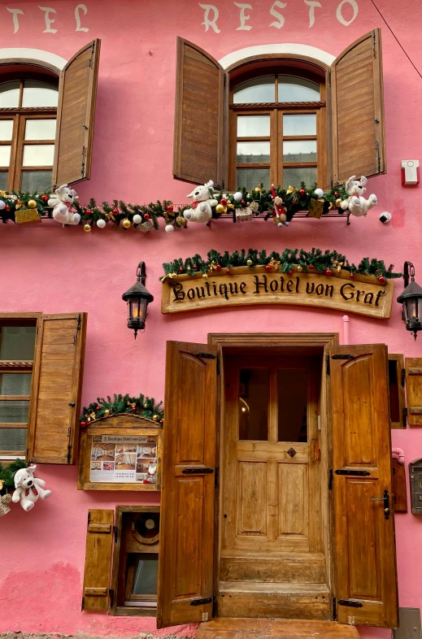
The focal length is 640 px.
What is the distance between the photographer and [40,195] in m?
6.61

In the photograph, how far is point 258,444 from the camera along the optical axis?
6633mm

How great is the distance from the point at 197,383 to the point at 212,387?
0.17 m

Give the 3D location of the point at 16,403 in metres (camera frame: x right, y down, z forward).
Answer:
(-2.01, 0.87, 6.61)

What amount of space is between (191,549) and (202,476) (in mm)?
644

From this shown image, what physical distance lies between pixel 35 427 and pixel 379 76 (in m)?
4.92

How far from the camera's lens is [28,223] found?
22.4 feet

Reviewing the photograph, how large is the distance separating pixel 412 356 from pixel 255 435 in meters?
1.78

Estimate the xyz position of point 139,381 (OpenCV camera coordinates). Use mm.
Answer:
(-719, 625, 6430)

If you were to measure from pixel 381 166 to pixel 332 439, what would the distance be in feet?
8.84

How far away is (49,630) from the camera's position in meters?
6.02

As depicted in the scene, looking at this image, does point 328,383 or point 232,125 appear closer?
point 328,383

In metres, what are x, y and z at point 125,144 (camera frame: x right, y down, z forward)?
(-0.93, -1.91, 6.97)

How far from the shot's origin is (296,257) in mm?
6457

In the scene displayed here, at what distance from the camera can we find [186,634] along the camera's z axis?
5875 millimetres

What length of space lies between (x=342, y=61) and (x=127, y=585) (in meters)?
5.78

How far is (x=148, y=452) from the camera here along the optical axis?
20.4ft

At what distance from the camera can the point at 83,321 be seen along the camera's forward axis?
20.9 feet

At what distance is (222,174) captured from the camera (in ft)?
22.1
